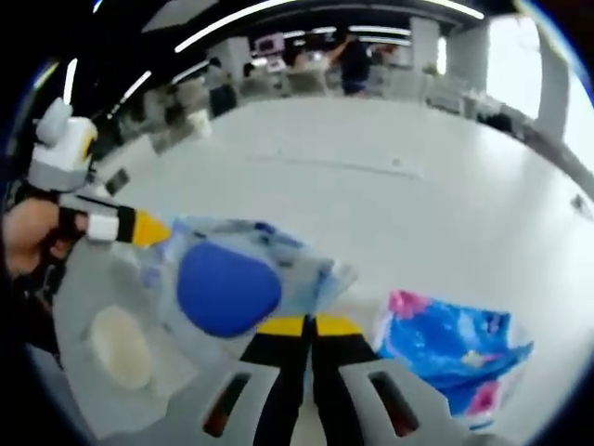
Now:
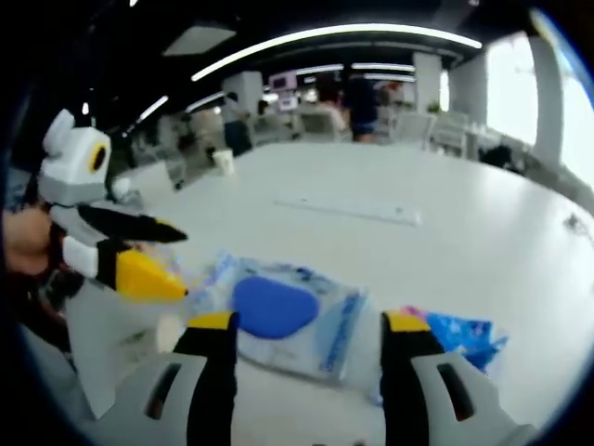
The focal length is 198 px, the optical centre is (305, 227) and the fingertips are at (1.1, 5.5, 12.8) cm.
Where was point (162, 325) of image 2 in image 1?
[100, 321]
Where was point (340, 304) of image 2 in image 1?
[310, 286]
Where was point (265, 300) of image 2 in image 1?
[215, 279]
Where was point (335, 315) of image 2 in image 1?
[304, 303]
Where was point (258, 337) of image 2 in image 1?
[206, 334]
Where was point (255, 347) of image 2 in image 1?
[203, 346]
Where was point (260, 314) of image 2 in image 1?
[209, 301]
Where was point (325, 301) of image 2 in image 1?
[289, 280]
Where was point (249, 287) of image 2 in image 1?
[197, 260]
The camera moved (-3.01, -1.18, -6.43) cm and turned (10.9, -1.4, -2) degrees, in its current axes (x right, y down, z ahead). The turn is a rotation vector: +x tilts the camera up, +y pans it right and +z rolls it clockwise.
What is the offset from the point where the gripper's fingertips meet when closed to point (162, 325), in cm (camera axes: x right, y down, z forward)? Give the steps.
In image 1: (100, 321)
Lens distortion: too large to triangulate
Depth by eye: about 13.3 cm
Right of the camera: about -13.7 cm
Down from the camera: about 9.3 cm
From the fingertips = (right, down, depth) - fingertips = (-13.7, 9.3, 13.3) - (1.1, 5.5, 12.8) = (-14.8, 3.8, 0.5) cm
Between the fingers? no
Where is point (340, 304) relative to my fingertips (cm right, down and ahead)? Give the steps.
In image 1: (310, 286)
Lens distortion: too large to triangulate
Depth by eye: about 19.1 cm
Right of the camera: about 3.5 cm
Down from the camera: about 8.0 cm
From the fingertips = (right, down, depth) - fingertips = (3.5, 8.0, 19.1) - (1.1, 5.5, 12.8) = (2.4, 2.5, 6.3) cm
Between the fingers? no
